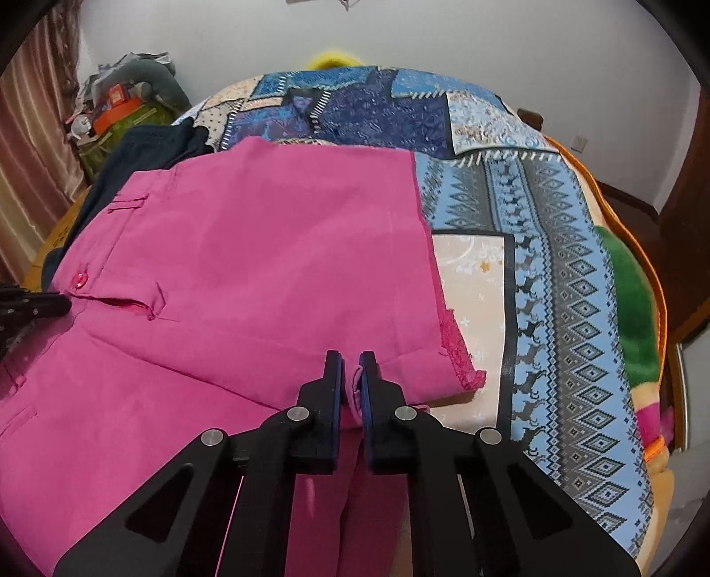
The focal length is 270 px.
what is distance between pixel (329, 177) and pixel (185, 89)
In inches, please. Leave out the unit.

64.6

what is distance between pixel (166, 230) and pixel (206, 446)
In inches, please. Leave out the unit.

7.7

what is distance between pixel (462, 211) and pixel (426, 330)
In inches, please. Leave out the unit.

4.8

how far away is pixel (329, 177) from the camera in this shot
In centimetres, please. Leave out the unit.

21.2

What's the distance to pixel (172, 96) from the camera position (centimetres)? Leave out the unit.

99.6

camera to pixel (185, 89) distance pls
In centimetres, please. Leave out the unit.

103.8

